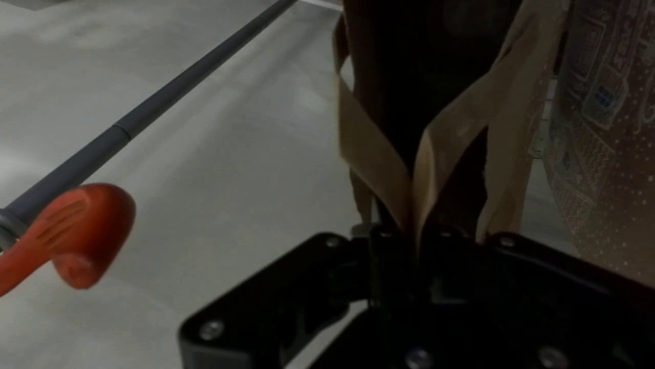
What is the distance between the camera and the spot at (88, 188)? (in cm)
Depth: 15.2 cm.
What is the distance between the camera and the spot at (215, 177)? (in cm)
Depth: 65.7 cm.
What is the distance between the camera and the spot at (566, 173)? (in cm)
Depth: 44.0 cm.
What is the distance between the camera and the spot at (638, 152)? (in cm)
Depth: 31.3 cm.
